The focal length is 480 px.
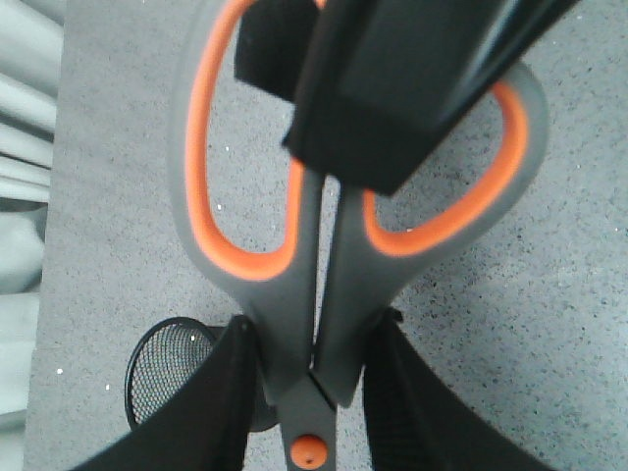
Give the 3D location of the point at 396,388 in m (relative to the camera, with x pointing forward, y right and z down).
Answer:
(0.085, 0.014, 0.030)

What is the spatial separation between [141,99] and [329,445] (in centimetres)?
51.4

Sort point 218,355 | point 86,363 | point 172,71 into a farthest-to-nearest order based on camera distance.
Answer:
point 172,71
point 86,363
point 218,355

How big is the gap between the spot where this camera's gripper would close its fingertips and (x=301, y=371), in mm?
9

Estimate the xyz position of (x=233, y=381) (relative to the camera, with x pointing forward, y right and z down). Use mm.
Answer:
(83, -14, 28)

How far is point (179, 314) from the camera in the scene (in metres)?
0.462

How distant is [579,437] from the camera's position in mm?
293

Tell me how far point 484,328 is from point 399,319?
0.187 feet

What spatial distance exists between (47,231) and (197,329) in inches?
14.11

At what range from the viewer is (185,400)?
78 millimetres

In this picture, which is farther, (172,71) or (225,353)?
(172,71)

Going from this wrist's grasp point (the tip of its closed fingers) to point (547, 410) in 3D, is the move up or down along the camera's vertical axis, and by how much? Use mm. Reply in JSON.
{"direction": "down", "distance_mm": 88}

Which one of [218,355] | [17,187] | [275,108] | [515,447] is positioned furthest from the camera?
[17,187]

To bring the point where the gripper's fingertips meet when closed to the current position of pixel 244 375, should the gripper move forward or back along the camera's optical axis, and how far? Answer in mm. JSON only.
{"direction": "back", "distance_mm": 28}

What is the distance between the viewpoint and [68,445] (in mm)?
486

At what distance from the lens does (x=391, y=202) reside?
1.271 ft

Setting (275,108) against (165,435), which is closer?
(165,435)

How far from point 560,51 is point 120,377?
476mm

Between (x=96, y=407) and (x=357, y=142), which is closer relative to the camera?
(x=357, y=142)

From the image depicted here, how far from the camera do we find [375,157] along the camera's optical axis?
0.280 ft

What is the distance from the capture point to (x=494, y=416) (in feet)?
1.041

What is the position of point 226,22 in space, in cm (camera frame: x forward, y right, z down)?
(9.4, -1.7, -3.8)

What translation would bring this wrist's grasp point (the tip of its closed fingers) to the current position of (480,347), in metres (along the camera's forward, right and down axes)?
(0.214, 0.113, 0.057)

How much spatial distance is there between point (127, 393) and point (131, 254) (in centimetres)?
19.8

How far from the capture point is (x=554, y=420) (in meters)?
0.301

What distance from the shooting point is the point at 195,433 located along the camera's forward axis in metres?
0.068

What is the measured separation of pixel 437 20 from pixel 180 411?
0.229 ft
